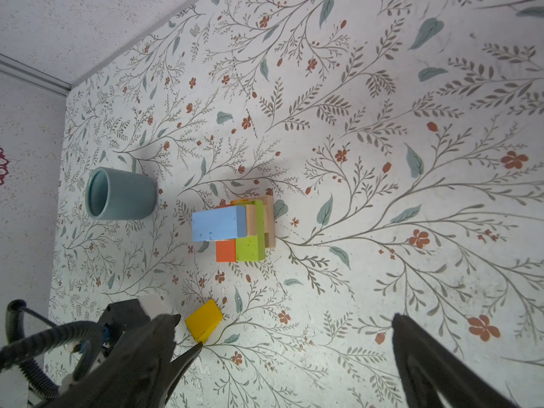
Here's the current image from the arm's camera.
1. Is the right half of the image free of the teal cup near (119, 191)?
yes
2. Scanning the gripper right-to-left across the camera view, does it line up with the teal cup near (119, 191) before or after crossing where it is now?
after
